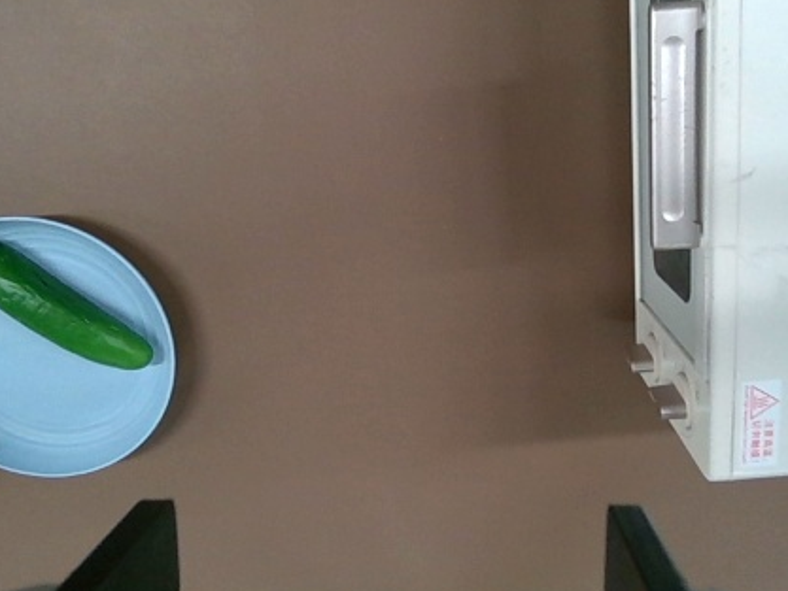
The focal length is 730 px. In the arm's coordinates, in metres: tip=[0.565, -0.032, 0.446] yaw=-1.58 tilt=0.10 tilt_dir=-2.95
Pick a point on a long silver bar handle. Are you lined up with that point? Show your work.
Long silver bar handle: at (675, 23)
Spot straight below the gripper: (429, 196)
Gap right in the image ≈ 0.134 m
Gap up in the image ≈ 0.118 m
Image right, in the arm's axes = (cos(yaw), sin(yaw)) = (cos(-1.58), sin(-1.58)) = (-0.009, -1.000)
Image up, in the arm's axes = (-sin(yaw), cos(yaw)) = (1.000, -0.009)
Move = gap right × image right + gap up × image up = 0.134 × (-0.009, -1.000) + 0.118 × (1.000, -0.009) = (0.117, -0.135) m
Goal = tip + move = (0.565, -0.032) + (0.117, -0.135) = (0.682, -0.167) m
Distance to move = √(0.117² + (-0.135)²) = 0.179 m
Lined up (within 0.02 m)? 0.179 ≥ 0.02, so no
